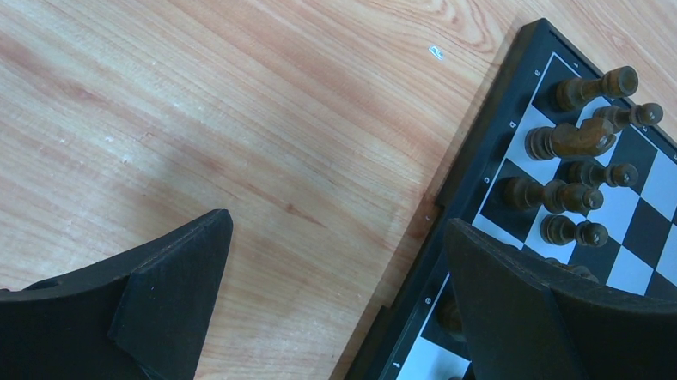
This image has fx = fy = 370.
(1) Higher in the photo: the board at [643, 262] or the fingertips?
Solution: In the photo, the fingertips appear higher than the board at [643, 262].
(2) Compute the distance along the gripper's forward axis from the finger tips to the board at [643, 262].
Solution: Still 21 mm.
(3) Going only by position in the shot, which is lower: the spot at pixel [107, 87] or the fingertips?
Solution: In the shot, the fingertips appear lower than the spot at pixel [107, 87].
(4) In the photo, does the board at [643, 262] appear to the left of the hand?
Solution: No
